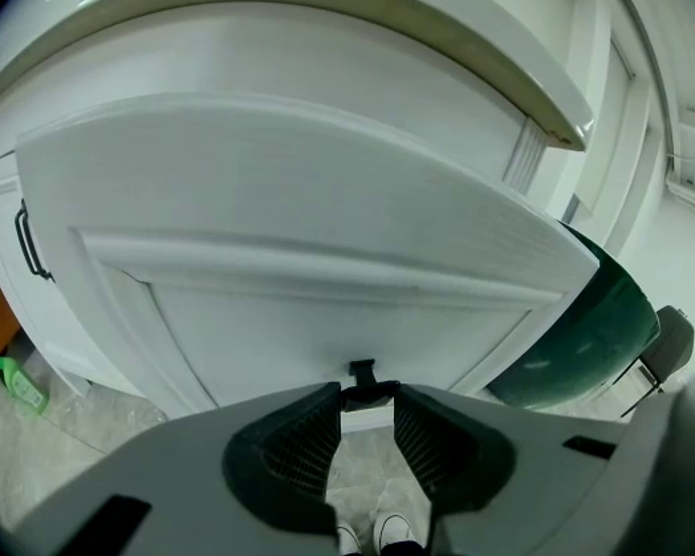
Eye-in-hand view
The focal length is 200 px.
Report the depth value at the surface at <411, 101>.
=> Approximately 5.1 in
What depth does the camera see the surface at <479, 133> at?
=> Approximately 5.5 in
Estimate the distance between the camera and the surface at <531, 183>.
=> Approximately 6.4 in
